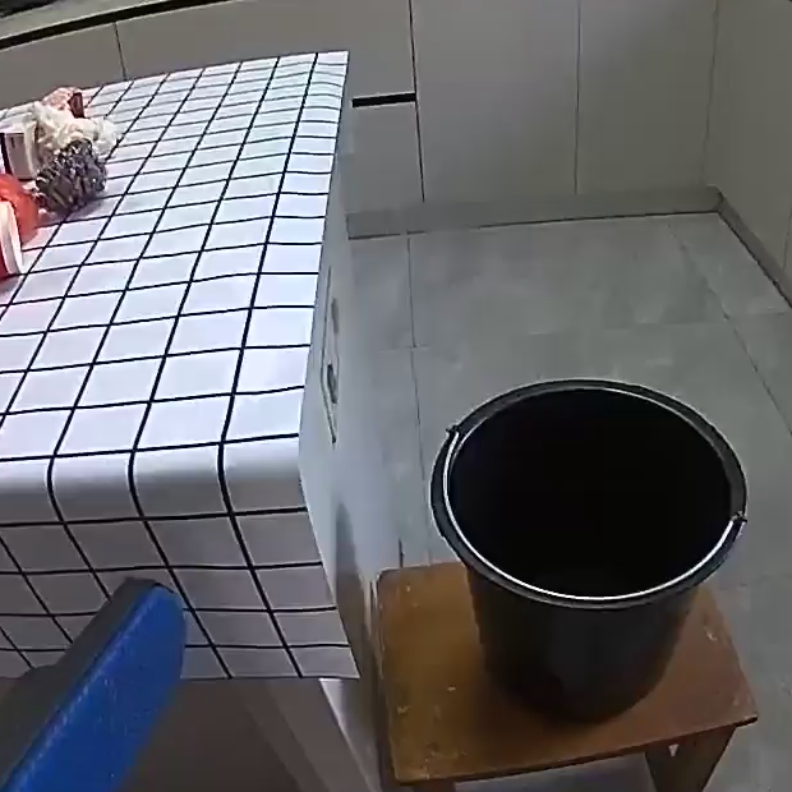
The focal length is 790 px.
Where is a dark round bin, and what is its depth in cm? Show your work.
Position in the image: (583, 502)
Edges: (490, 672), (644, 388)
Size in pixels = √((644 - 490)² + (672 - 388)²) = 323 px
Physical size ≈ 29.2 cm
Depth = focal length × physical size / size in pixels = 790 × 29.2 / 323 = 71.4 cm
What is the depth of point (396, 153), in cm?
208.9
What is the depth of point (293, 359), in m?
0.411
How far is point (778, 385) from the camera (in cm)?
171.1
